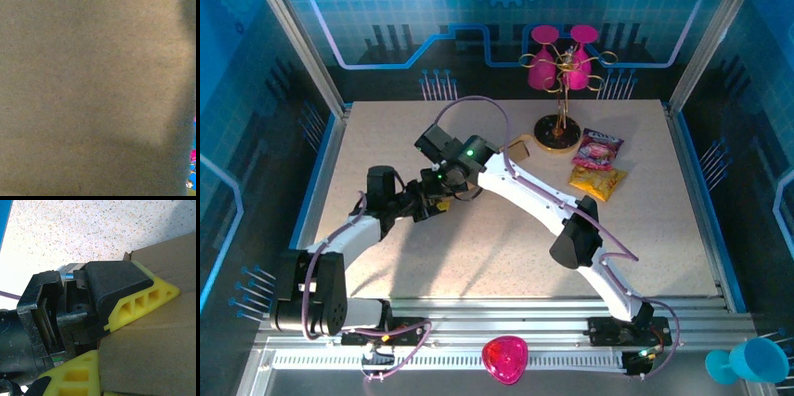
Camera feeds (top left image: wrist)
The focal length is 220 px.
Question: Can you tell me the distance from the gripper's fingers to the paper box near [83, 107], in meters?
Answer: 0.052

